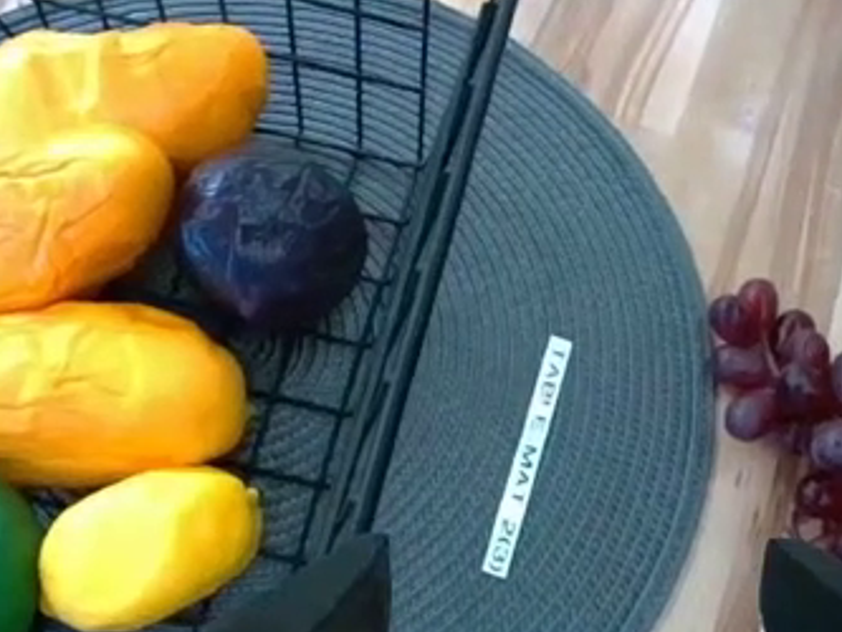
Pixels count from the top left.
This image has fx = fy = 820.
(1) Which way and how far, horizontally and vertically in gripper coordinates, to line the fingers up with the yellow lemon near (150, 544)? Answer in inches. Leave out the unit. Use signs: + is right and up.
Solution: -4.8, -2.3
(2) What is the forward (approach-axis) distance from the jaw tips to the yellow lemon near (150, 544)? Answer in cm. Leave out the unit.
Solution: 12.1
